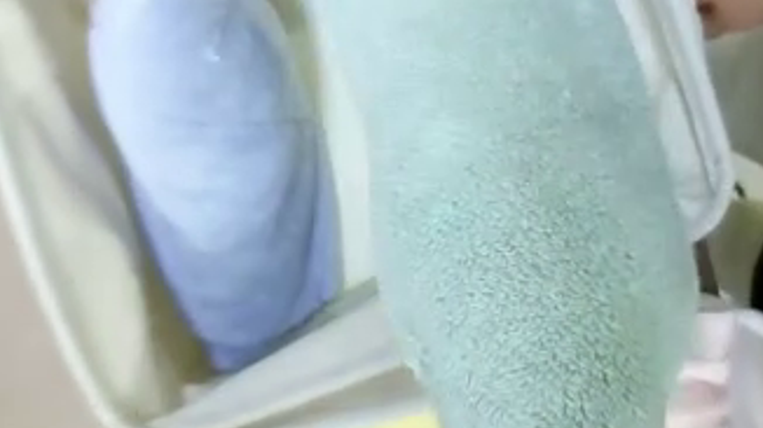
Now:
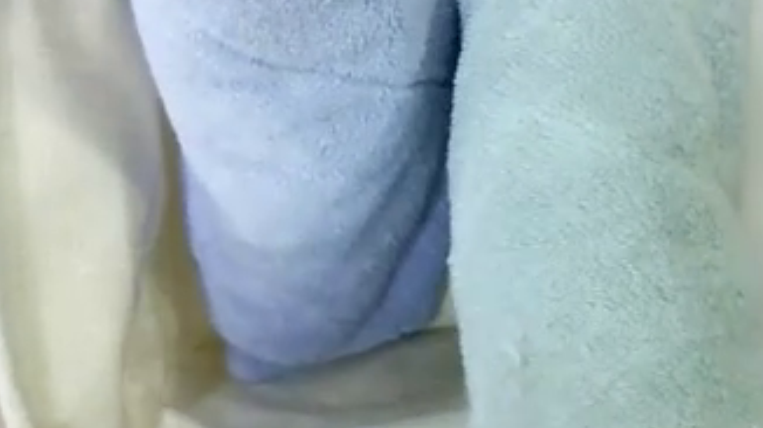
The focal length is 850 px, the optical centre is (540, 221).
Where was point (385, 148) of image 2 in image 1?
[273, 158]
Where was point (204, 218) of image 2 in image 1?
[171, 251]
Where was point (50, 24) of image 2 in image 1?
[48, 149]
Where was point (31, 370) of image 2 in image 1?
[98, 362]
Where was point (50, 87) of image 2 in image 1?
[59, 186]
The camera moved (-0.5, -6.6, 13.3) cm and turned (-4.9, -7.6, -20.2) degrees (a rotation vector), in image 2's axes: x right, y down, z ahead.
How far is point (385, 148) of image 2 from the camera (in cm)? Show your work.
Same point in image 1: (273, 158)
Lens distortion: too large to triangulate
Depth by eye ≈ 22.0 cm
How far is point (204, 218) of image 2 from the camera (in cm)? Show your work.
Same point in image 1: (171, 251)
Lens distortion: too large to triangulate
Depth by eye ≈ 23.7 cm
